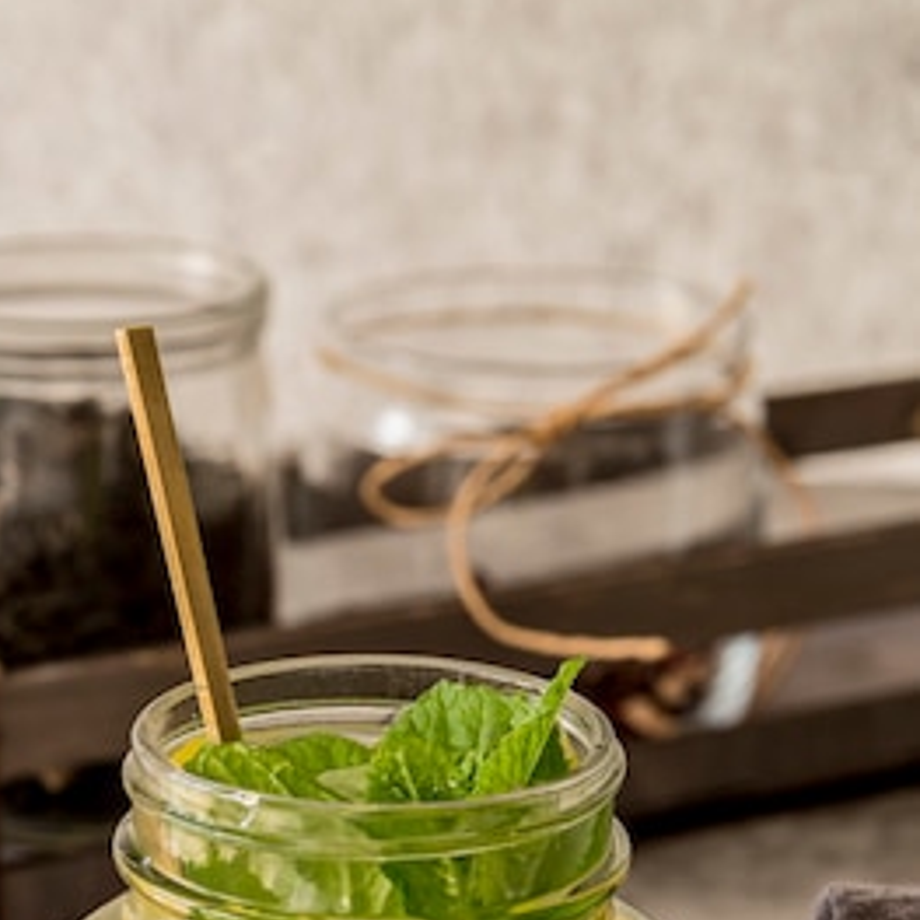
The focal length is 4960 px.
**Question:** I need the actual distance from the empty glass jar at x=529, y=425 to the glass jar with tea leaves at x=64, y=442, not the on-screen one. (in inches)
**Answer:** around 4 in

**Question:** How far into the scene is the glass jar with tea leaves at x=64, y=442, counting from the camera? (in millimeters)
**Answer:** around 930 mm

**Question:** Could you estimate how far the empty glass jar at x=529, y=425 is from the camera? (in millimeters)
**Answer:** around 968 mm

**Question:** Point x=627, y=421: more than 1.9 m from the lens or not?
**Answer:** nope

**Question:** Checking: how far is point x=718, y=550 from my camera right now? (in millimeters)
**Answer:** around 992 mm

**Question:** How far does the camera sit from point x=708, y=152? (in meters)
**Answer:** around 1.29 m

